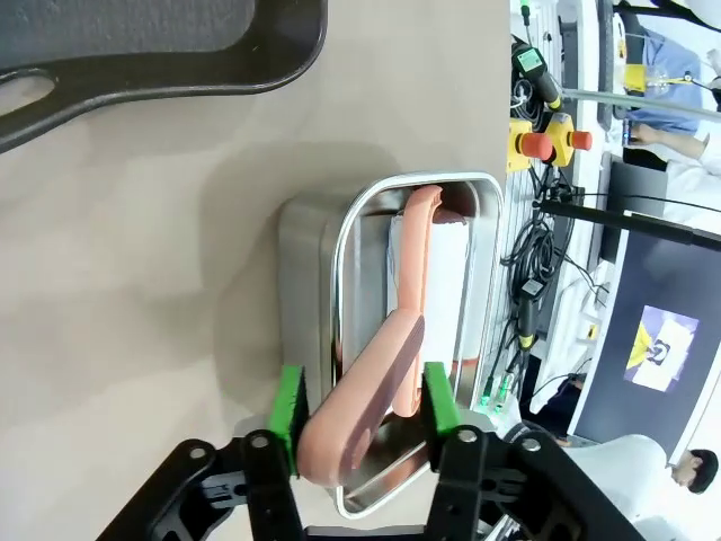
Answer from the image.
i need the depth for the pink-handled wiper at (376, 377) about 6.0 inches
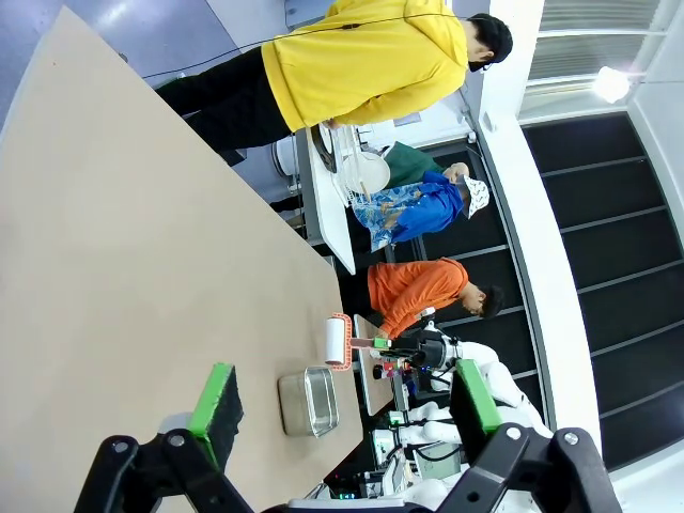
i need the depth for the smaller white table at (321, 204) about 58.2 inches
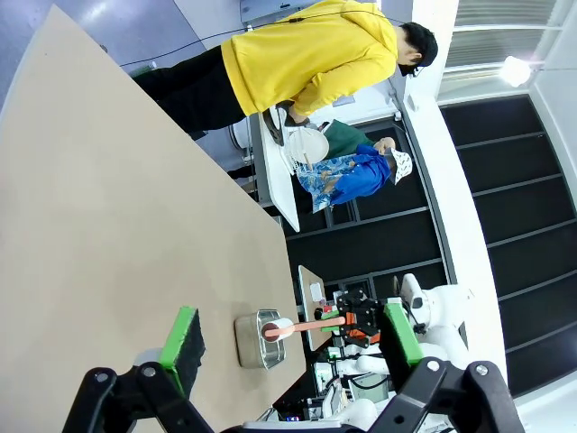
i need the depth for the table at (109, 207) about 14.1 inches
